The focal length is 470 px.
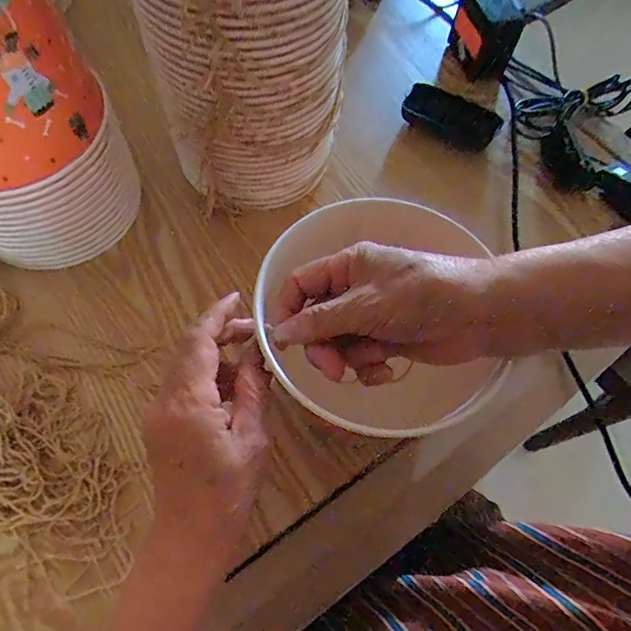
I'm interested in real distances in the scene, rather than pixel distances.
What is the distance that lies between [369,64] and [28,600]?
63.4cm

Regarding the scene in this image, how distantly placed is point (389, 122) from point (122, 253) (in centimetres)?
33.7

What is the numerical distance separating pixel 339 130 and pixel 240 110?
0.197 meters

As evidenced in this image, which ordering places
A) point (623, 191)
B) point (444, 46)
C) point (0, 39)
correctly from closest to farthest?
point (0, 39) → point (623, 191) → point (444, 46)

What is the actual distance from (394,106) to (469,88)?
11.0cm

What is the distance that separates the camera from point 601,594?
0.287 m

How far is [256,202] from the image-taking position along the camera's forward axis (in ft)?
1.535

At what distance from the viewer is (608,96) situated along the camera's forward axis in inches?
23.51

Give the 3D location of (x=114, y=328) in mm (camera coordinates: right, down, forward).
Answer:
(-181, 12, 421)

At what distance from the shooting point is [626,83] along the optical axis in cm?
57.0

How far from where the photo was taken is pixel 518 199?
1.694 ft

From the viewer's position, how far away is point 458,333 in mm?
262

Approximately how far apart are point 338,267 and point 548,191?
35.6 centimetres

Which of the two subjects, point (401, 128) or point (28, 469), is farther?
point (401, 128)

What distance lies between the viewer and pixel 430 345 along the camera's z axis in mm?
269

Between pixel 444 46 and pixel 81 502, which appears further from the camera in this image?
pixel 444 46

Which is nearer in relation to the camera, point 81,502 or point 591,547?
point 591,547

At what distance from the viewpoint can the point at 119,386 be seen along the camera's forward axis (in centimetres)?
39.6

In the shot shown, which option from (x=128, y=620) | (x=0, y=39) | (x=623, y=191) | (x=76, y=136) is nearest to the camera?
(x=0, y=39)

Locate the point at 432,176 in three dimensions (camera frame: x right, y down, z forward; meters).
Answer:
(0.132, -0.157, 0.531)

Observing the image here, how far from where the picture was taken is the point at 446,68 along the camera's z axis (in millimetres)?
607

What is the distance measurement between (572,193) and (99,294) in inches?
19.78

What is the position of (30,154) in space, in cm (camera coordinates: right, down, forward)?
(-20.7, -11.7, 33.9)
